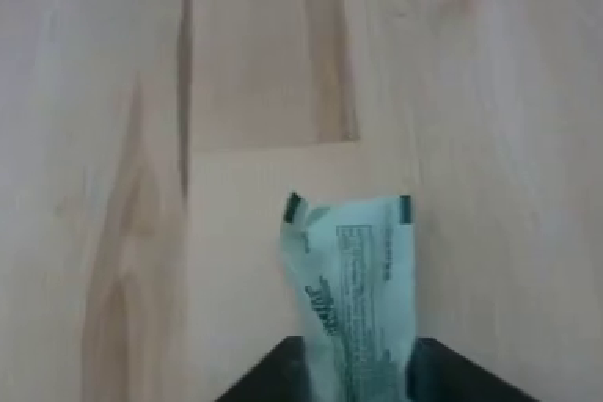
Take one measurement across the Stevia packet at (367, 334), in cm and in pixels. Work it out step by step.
True size ≈ 2.1 cm
Endpoints: (301, 339), (414, 332)
Size in pixels = √((414 - 301)² + (339 - 332)²) = 113 px
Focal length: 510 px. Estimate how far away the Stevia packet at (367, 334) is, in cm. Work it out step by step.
Depth = focal length × true size / size in pixels = 510 × 2.1 / 113 = 9.5 cm
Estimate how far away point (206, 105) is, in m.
0.118
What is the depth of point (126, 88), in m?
0.120
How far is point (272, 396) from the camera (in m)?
0.077
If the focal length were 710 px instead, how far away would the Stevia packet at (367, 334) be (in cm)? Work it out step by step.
Depth = focal length × true size / size in pixels = 710 × 2.1 / 113 = 13.2 cm
